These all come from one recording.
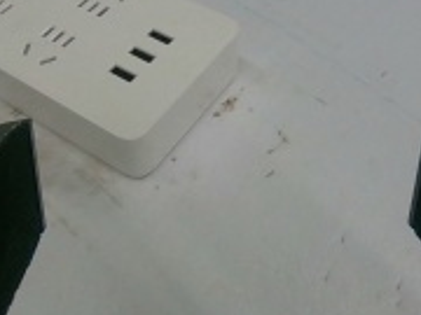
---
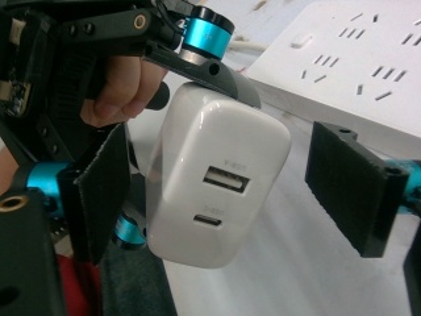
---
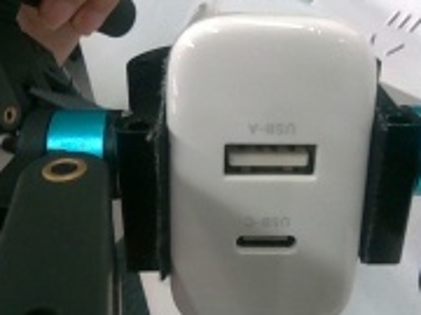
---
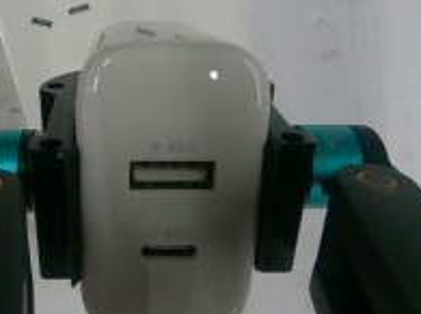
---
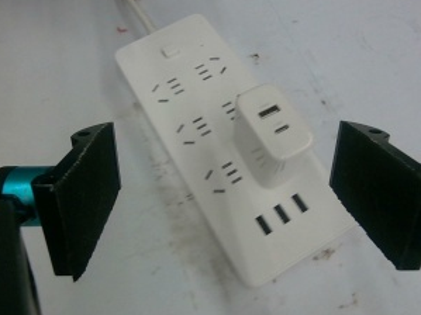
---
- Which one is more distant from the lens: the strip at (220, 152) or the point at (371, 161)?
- The strip at (220, 152) is deeper.
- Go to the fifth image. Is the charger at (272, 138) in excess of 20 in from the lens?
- No.
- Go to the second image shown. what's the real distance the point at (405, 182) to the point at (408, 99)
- Just about 3.7 in.
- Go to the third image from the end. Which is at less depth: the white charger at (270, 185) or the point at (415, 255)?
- The white charger at (270, 185) is closer to the camera.
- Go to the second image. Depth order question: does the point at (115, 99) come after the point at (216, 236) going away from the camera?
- Yes.
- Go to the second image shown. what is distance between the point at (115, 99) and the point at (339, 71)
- About 5.5 in apart.
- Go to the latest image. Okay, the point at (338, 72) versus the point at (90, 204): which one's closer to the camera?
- Closer: the point at (90, 204)
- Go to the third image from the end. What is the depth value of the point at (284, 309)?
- Estimated at 3.9 in.
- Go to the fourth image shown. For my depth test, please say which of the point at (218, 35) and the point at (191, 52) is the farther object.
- It would be the point at (218, 35).
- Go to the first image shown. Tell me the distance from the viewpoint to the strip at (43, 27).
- 9.6 in from the camera.
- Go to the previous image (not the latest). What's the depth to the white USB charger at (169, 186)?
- The white USB charger at (169, 186) sits about 3.6 in away.
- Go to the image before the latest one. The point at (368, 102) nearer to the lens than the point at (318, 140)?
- No.
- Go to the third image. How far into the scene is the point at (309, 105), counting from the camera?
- 3.4 in.
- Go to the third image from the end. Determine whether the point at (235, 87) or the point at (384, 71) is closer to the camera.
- The point at (235, 87) is the nearer one.
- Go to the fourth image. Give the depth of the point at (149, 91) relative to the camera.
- The point at (149, 91) sits about 3.3 in away.
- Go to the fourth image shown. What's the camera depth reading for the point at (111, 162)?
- Estimated at 3.4 in.
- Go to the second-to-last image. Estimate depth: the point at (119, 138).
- Maybe 3.4 in.
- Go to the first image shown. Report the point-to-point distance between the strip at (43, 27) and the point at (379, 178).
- Just about 6.8 in.
